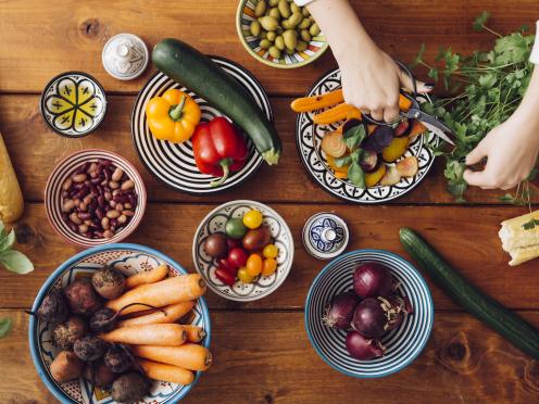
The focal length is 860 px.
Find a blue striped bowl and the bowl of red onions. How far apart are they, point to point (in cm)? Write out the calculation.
Blue striped bowl: at (392, 340), depth ≈ 125.5 cm
Bowl of red onions: at (368, 313), depth ≈ 120.4 cm
Gap across the image ≈ 6.0 cm
Depth gap = 125.5 - 120.4 = 5.1 cm
Total distance = √(gap across the image² + depth gap²) = √(6.0² + 5.1²) = 7.9 cm
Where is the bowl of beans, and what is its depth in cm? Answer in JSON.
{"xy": [95, 198], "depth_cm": 123.2}
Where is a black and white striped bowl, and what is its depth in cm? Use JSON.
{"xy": [182, 154], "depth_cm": 126.3}
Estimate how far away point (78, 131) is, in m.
1.246
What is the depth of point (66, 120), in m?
1.248
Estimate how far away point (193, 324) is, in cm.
121.7
